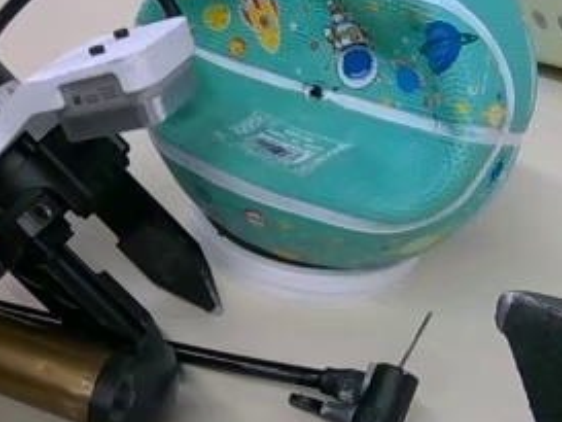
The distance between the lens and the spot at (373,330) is 34.8 cm.
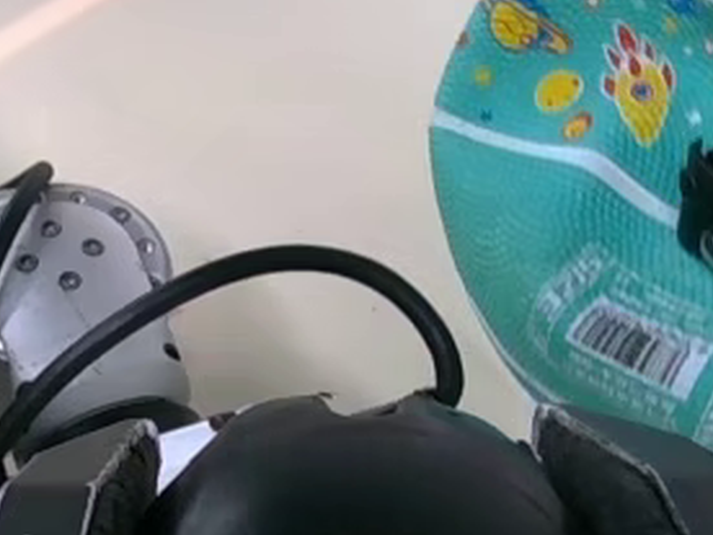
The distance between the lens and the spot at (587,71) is 27.0 cm.
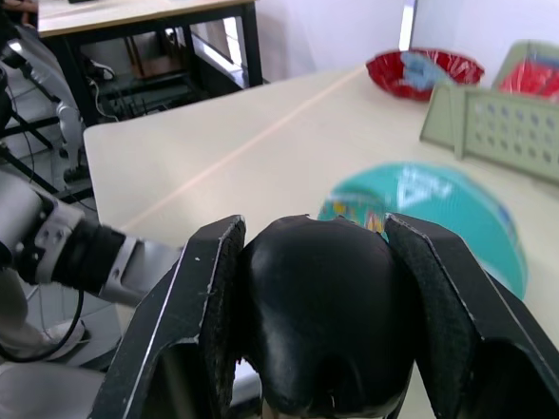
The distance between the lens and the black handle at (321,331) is 6.7 cm.
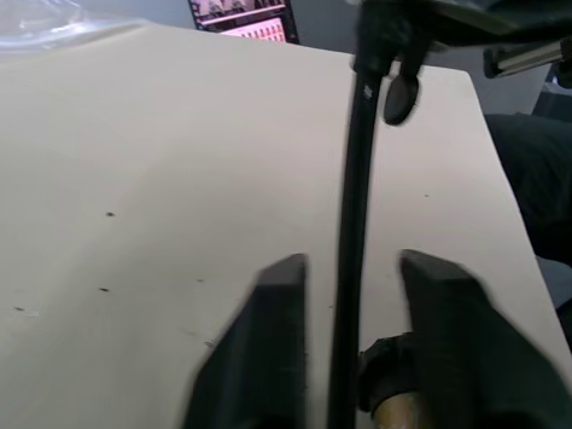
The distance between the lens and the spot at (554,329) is 20.8 cm.
